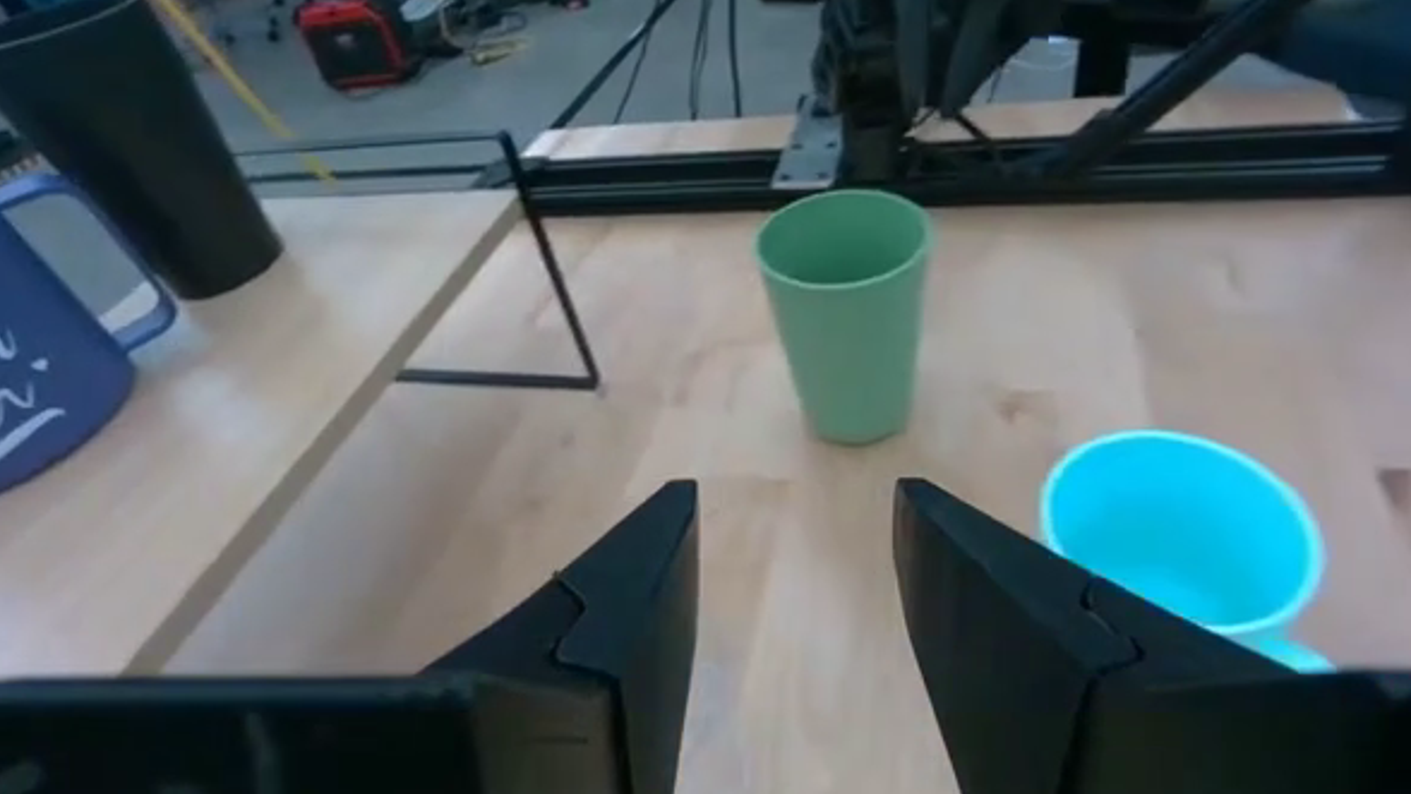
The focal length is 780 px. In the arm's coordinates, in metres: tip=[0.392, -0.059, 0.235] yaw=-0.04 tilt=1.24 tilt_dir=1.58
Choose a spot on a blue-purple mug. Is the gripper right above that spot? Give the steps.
Blue-purple mug: pixel (41, 365)
Where the gripper would land: below the image
Gap right in the image ≈ -0.293 m
Gap up in the image ≈ 0.164 m
Image right, in the arm's axes = (cos(yaw), sin(yaw)) = (cos(-0.04), sin(-0.04)) = (0.999, -0.040)
Image up, in the arm's axes = (-sin(yaw), cos(yaw)) = (0.040, 0.999)
Move = gap right × image right + gap up × image up = -0.293 × (0.999, -0.040) + 0.164 × (0.040, 0.999) = (-0.286, 0.176) m
Target = tip + move = (0.392, -0.059) + (-0.286, 0.176) = (0.106, 0.117) m
Distance to move = √((-0.286)² + 0.176²) = 0.336 m
Lined up (within 0.02 m)? 0.336 ≥ 0.02, so no
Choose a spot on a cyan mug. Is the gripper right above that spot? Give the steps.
Cyan mug: pixel (1172, 516)
Where the gripper would land: below the image
Gap right in the image ≈ 0.142 m
Gap up in the image ≈ 0.131 m
Image right, in the arm's axes = (cos(yaw), sin(yaw)) = (cos(-0.04), sin(-0.04)) = (0.999, -0.040)
Image up, in the arm's axes = (-sin(yaw), cos(yaw)) = (0.040, 0.999)
Move = gap right × image right + gap up × image up = 0.142 × (0.999, -0.040) + 0.131 × (0.040, 0.999) = (0.147, 0.125) m
Target = tip + move = (0.392, -0.059) + (0.147, 0.125) = (0.539, 0.066) m
Distance to move = √(0.147² + 0.125²) = 0.193 m
Lined up (within 0.02 m)? 0.193 ≥ 0.02, so no
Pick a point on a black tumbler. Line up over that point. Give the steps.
Black tumbler: pixel (80, 68)
Where the gripper would land: below the image
Gap right in the image ≈ -0.279 m
Gap up in the image ≈ 0.255 m
Image right, in the arm's axes = (cos(yaw), sin(yaw)) = (cos(-0.04), sin(-0.04)) = (0.999, -0.040)
Image up, in the arm's axes = (-sin(yaw), cos(yaw)) = (0.040, 0.999)
Move = gap right × image right + gap up × image up = -0.279 × (0.999, -0.040) + 0.255 × (0.040, 0.999) = (-0.269, 0.266) m
Target = tip + move = (0.392, -0.059) + (-0.269, 0.266) = (0.123, 0.207) m
Distance to move = √((-0.269)² + 0.266²) = 0.378 m
Lined up already (within 0.02 m)? 0.378 ≥ 0.02, so no
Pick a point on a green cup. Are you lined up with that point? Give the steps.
Green cup: pixel (843, 245)
Where the gripper would land: below the image
Gap right in the image ≈ 0.032 m
Gap up in the image ≈ 0.294 m
Image right, in the arm's axes = (cos(yaw), sin(yaw)) = (cos(-0.04), sin(-0.04)) = (0.999, -0.040)
Image up, in the arm's axes = (-sin(yaw), cos(yaw)) = (0.040, 0.999)
Move = gap right × image right + gap up × image up = 0.032 × (0.999, -0.040) + 0.294 × (0.040, 0.999) = (0.044, 0.292) m
Target = tip + move = (0.392, -0.059) + (0.044, 0.292) = (0.436, 0.233) m
Distance to move = √(0.044² + 0.292²) = 0.295 m
Lined up (within 0.02 m)? 0.295 ≥ 0.02, so no
